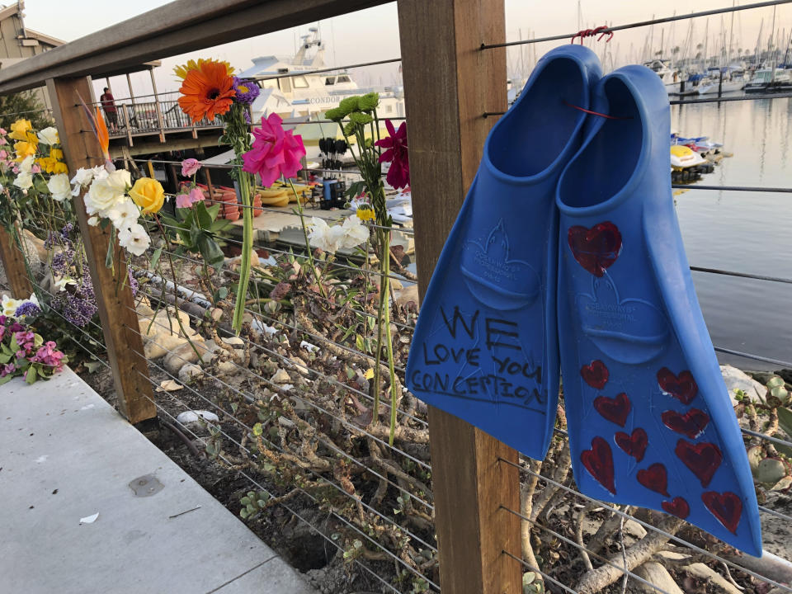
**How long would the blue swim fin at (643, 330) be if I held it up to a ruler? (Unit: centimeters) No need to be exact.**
52cm.

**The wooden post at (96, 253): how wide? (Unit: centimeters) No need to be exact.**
9cm.

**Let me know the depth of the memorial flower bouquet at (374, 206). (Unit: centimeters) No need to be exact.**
152cm.

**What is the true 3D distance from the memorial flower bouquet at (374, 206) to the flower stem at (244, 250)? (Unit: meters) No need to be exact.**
0.35m.

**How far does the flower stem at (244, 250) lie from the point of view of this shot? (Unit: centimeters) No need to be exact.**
175cm.

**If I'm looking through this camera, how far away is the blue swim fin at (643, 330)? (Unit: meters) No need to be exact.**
1.09m.

